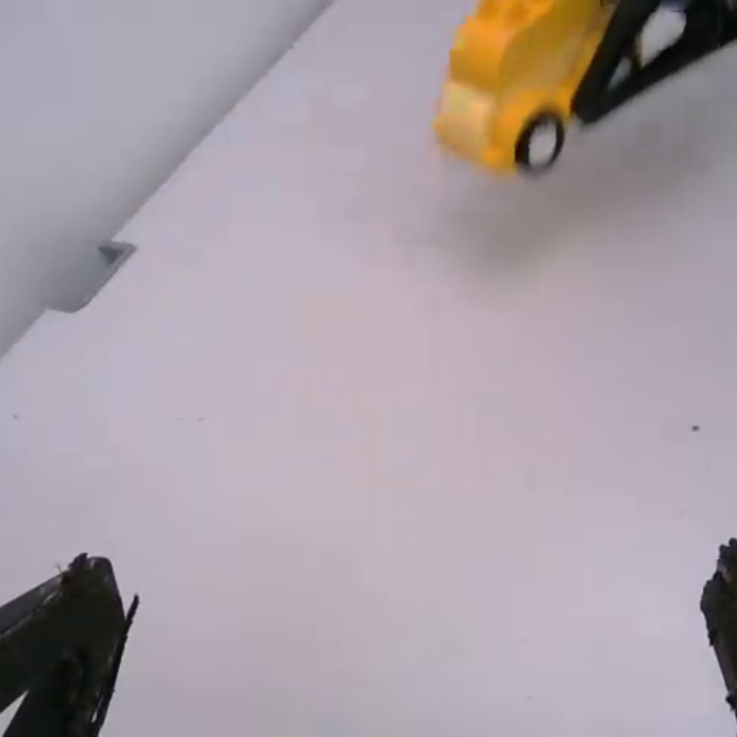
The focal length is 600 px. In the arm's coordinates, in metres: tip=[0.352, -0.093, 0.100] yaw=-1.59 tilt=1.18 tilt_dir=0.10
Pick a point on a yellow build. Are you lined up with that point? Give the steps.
Yellow build: pixel (522, 52)
Where the gripper would land if it went straight down: below the image
Offset right in the image ≈ 0.045 m
Offset up in the image ≈ 0.222 m
Image right, in the arm's axes = (cos(yaw), sin(yaw)) = (cos(-1.59), sin(-1.59)) = (-0.019, -1.000)
Image up, in the arm's axes = (-sin(yaw), cos(yaw)) = (1.000, -0.019)
Move = offset right × image right + offset up × image up = 0.045 × (-0.019, -1.000) + 0.222 × (1.000, -0.019) = (0.221, -0.049) m
Goal = tip + move = (0.352, -0.093) + (0.221, -0.049) = (0.573, -0.142) m
Length of the move = √(0.221² + (-0.049)²) = 0.226 m
Lined up (within 0.02 m)? 0.226 ≥ 0.02, so no
